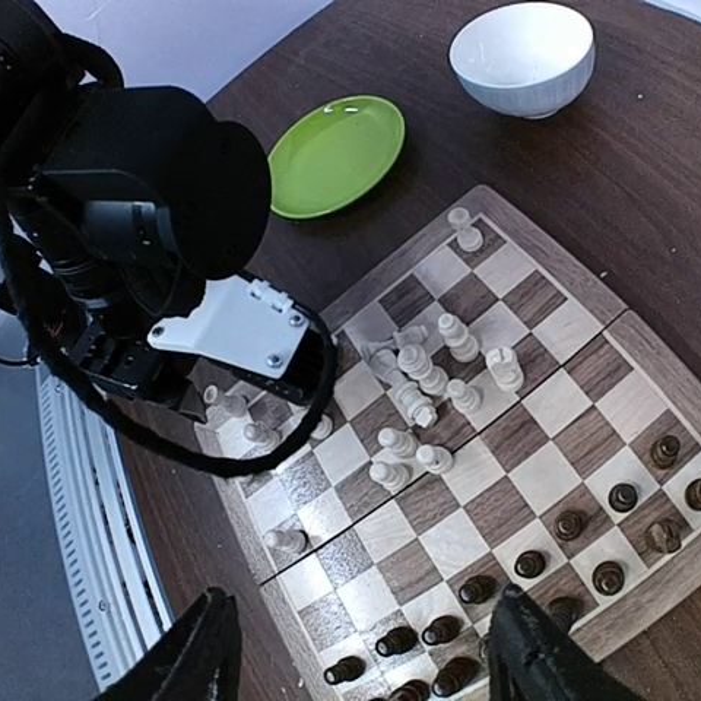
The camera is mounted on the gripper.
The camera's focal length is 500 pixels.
Q1. How far must the end effector move forward until its tips are level with the white bowl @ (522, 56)? (in m)
A1. 0.372 m or so.

Q2. lateral/vertical alignment correction for the white bowl
(in m)
A2. Shift 0.143 m to the right and 0.172 m up.

